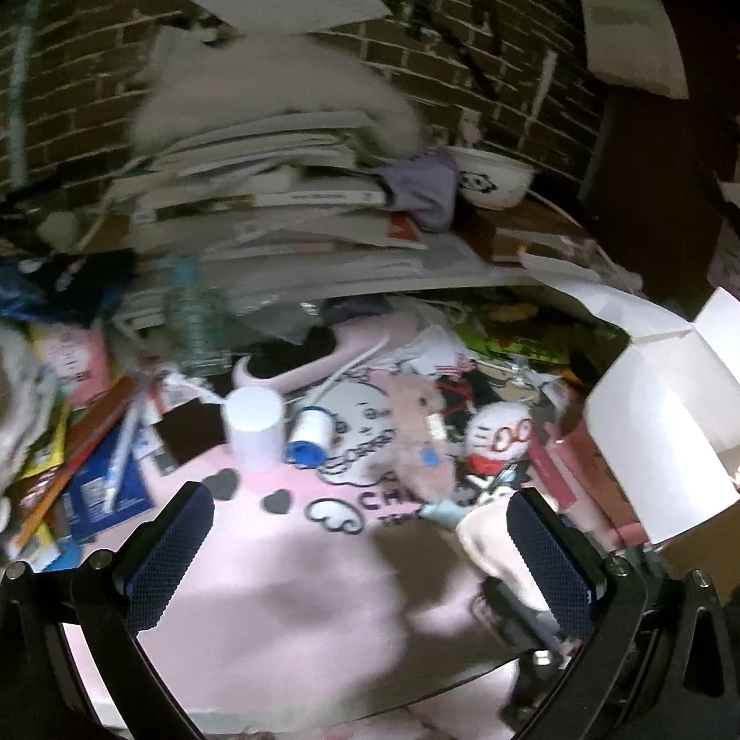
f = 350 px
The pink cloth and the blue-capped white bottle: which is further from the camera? The blue-capped white bottle.
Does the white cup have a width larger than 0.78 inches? Yes.
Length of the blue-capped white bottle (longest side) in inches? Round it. 2 inches.
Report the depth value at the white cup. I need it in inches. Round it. 8 inches.
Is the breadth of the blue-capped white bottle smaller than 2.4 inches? Yes.
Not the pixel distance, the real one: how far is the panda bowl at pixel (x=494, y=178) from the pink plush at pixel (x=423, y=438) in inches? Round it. 12 inches.
